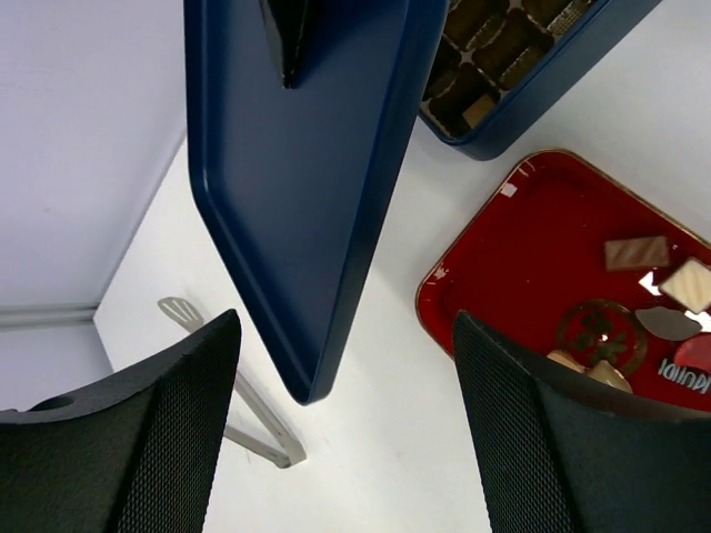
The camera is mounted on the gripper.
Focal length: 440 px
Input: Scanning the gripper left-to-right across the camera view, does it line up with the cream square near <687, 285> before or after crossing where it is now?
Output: after
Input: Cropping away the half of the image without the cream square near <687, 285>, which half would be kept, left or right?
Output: right
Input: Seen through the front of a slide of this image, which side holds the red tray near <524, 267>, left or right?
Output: right
